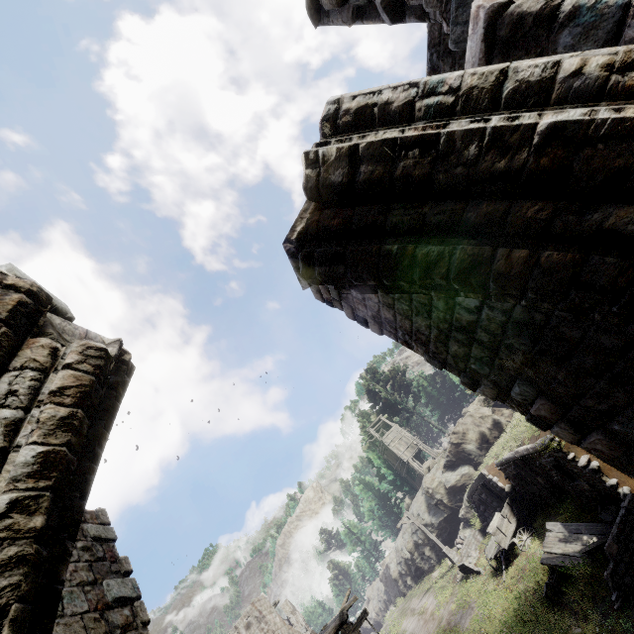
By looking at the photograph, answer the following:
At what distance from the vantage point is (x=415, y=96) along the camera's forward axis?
145cm

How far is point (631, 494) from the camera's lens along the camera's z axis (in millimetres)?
8977

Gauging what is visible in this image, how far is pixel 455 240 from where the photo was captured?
4.72ft

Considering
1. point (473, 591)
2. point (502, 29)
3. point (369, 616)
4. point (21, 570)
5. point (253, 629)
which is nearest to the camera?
point (21, 570)

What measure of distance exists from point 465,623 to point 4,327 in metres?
22.4

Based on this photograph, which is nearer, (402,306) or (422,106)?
(422,106)

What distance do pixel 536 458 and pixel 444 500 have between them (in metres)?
19.0

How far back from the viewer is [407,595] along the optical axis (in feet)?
116

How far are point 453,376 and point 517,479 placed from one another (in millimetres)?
27383

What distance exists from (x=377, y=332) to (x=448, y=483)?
88.2 ft

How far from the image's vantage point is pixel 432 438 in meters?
66.5

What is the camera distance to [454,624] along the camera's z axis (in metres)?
16.8

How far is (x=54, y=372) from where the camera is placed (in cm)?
156

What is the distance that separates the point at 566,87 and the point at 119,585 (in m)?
8.04

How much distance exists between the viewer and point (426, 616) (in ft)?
71.4

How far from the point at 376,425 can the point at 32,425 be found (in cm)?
4494

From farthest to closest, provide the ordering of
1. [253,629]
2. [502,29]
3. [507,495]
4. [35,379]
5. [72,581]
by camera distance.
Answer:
[253,629] > [507,495] > [72,581] > [502,29] > [35,379]

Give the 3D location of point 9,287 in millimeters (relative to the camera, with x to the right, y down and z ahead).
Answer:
(-1534, -146, 1581)

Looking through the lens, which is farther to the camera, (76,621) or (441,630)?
(441,630)

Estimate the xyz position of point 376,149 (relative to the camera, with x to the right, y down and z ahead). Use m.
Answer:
(0.27, -0.75, 1.41)

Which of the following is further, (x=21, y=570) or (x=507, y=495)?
(x=507, y=495)

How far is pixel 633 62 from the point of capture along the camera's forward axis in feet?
3.78

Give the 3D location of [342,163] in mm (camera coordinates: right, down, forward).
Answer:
(119, -719, 1488)
